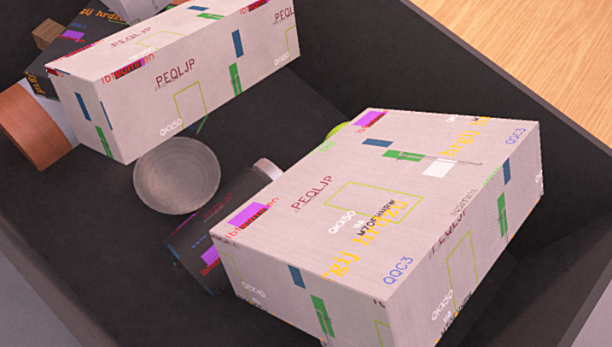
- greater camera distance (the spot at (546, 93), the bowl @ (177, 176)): the spot at (546, 93)
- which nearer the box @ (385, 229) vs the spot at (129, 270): the box @ (385, 229)
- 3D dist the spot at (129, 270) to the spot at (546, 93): 158 cm
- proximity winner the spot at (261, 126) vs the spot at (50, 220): the spot at (50, 220)
